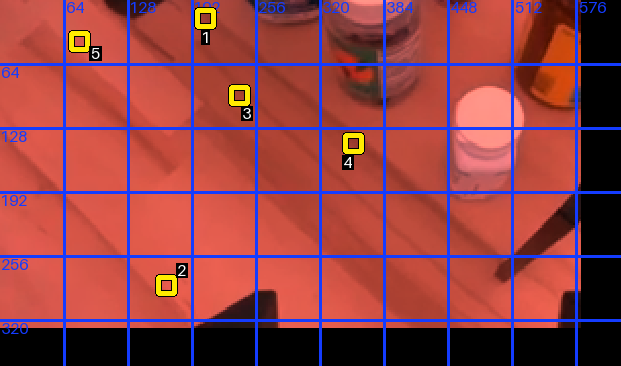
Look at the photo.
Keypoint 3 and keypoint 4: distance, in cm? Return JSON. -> {"value_cm": 10.9}
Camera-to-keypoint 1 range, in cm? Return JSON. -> {"value_cm": 54.2}
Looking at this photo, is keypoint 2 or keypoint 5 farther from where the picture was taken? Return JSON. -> {"value": "keypoint 5"}
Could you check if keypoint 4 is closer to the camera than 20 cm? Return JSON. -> {"value": false}
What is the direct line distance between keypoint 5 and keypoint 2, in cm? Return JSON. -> {"value_cm": 24.7}
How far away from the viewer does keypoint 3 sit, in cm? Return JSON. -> {"value_cm": 50.6}
